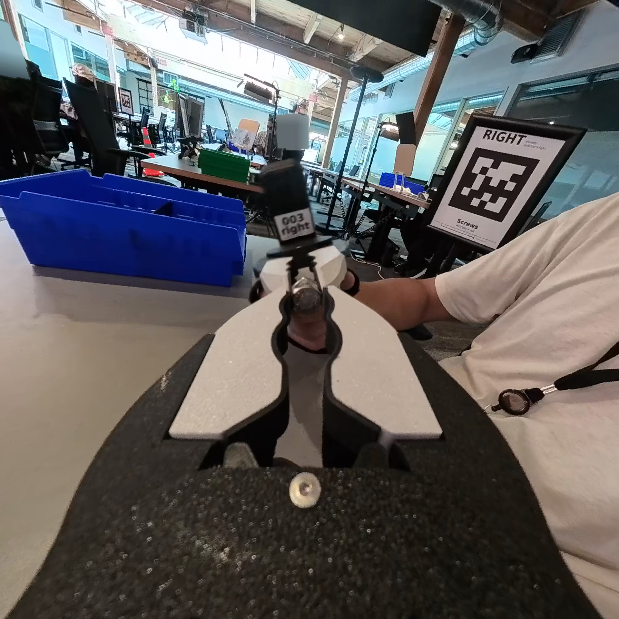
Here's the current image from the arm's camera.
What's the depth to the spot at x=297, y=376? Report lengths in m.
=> It's roughly 0.30 m from the lens.
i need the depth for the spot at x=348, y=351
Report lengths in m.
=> Roughly 0.09 m.
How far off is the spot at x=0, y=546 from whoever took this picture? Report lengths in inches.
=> Around 5 in.
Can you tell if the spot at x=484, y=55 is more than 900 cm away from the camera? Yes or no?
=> No
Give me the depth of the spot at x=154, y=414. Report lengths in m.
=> The spot at x=154, y=414 sits about 0.07 m away.
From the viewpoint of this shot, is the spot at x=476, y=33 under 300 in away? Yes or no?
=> Yes
